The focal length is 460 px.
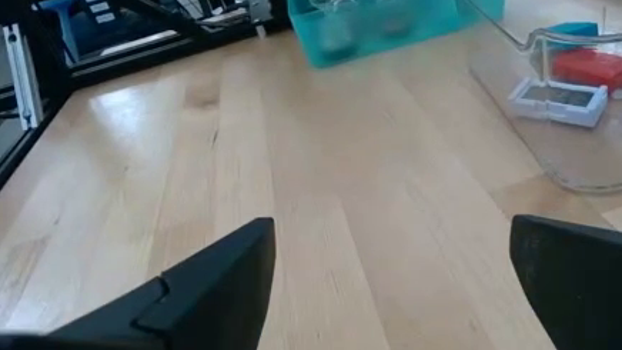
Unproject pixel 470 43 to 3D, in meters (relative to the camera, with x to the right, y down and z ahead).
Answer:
(0.174, -0.143, 0.485)

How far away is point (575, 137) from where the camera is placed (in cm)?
31.5

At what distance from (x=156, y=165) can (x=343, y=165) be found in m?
0.193

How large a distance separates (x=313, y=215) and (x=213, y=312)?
25.6 cm

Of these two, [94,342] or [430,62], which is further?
[430,62]

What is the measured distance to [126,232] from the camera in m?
0.379

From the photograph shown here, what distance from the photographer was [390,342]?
23.4 centimetres

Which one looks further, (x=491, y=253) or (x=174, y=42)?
(x=174, y=42)

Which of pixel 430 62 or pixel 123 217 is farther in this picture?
pixel 430 62

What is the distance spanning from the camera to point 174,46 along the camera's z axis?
702 millimetres

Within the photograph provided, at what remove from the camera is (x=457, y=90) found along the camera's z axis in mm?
412

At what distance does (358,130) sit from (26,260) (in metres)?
0.285

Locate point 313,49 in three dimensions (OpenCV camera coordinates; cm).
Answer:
(0.4, -14.3, 52.5)

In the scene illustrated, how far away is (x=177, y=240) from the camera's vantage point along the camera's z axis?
13.84 inches

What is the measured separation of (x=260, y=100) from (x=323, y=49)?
0.309 ft

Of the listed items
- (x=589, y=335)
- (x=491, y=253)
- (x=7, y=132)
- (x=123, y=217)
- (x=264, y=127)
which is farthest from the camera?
(x=7, y=132)

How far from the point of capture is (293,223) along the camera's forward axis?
329 mm

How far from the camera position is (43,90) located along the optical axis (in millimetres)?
699

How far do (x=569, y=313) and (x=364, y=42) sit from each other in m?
0.477

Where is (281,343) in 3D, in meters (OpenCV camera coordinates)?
(-0.015, 0.090, 0.253)

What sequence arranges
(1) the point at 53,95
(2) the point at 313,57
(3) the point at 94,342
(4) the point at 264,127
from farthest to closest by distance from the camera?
1. (1) the point at 53,95
2. (2) the point at 313,57
3. (4) the point at 264,127
4. (3) the point at 94,342

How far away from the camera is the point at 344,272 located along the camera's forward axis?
0.919ft

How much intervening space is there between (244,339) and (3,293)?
347 mm
